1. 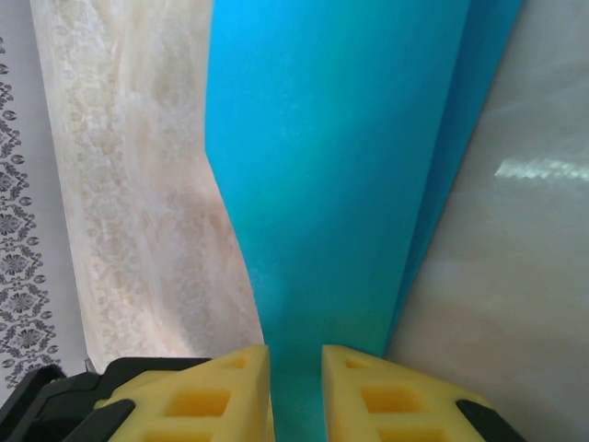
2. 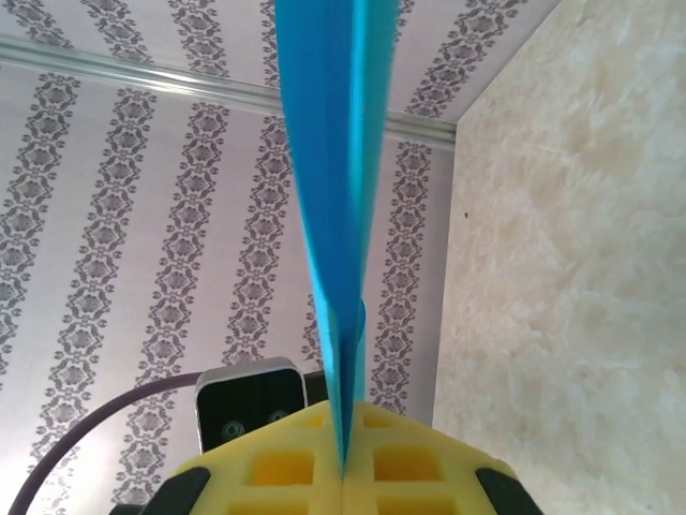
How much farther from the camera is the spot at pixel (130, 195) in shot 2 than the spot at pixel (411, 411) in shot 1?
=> 70.7 centimeters
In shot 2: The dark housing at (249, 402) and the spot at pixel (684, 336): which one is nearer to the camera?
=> The dark housing at (249, 402)
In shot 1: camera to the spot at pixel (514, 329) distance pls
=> Approximately 6.7 centimeters
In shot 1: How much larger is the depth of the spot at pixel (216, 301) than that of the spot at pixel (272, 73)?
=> Approximately 8.2 centimeters
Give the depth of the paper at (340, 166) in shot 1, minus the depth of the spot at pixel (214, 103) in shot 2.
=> -74.8 centimeters
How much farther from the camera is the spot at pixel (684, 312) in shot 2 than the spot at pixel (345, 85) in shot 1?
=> 22.1 centimeters
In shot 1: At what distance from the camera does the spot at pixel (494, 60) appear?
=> Approximately 6.1 centimeters
